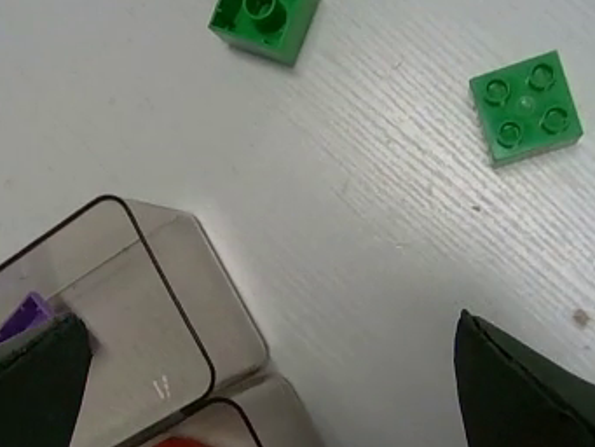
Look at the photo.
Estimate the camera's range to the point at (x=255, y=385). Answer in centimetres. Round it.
25

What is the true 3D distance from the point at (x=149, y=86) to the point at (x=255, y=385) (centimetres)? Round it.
14

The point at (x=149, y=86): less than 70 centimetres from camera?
yes

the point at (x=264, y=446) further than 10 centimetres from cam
yes

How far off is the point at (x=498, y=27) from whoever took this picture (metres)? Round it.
0.26

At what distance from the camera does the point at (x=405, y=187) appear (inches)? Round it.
11

